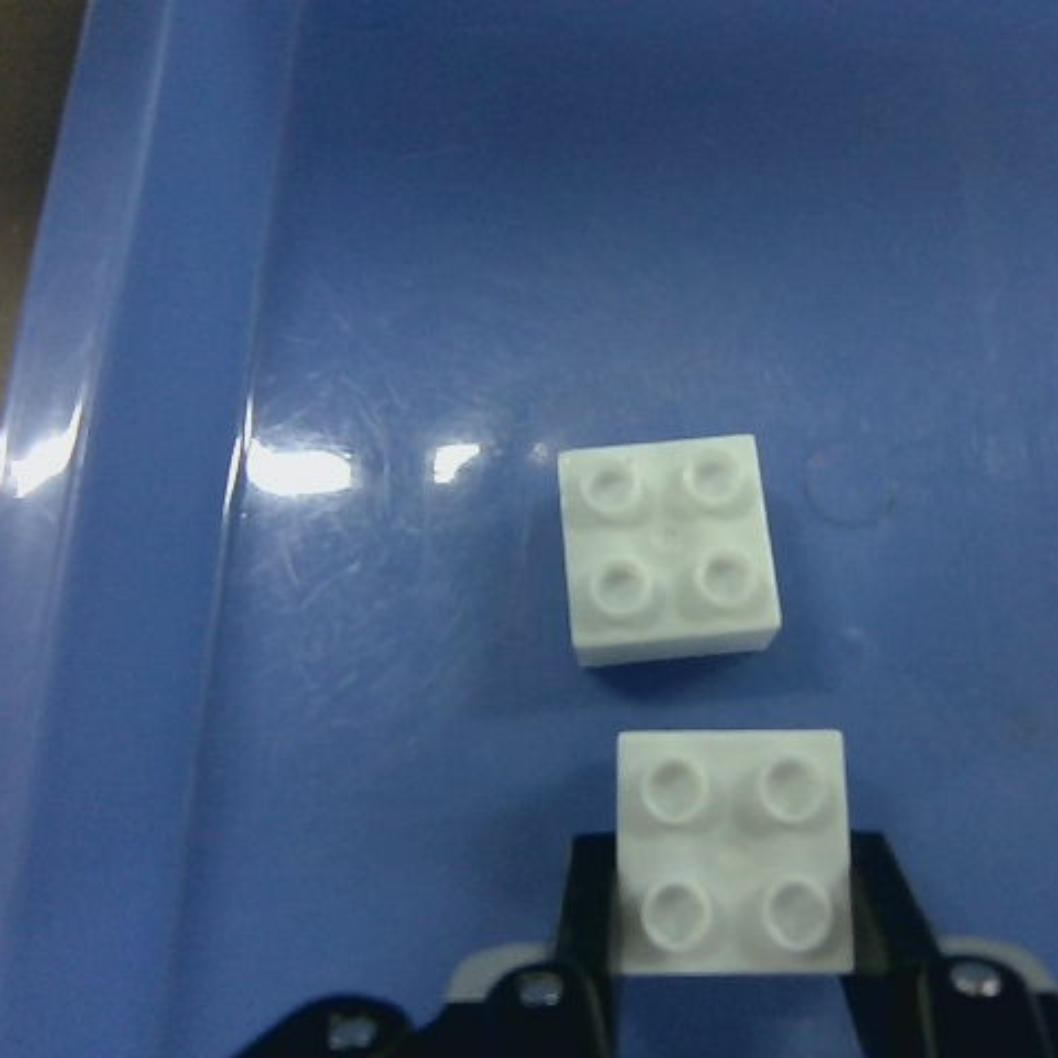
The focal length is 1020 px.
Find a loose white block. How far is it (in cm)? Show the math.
Location: (666, 549)
Endpoints: (658, 443), (679, 658)
Size in the image = sqrt((679 - 658)**2 + (658 - 443)**2) = 216 px
True size ~ 3.4 cm
Depth = focal length * true size / size in the image = 1020 * 3.4 / 216 = 16.1 cm
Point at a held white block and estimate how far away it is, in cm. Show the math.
Location: (732, 849)
Endpoints: (732, 730), (732, 975)
Size in the image = 975 - 730 = 245 px
True size ~ 3.1 cm
Depth = focal length * true size / size in the image = 1020 * 3.1 / 245 = 12.9 cm
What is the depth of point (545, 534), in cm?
17.7
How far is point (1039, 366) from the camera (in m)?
0.188
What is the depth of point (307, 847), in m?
0.161
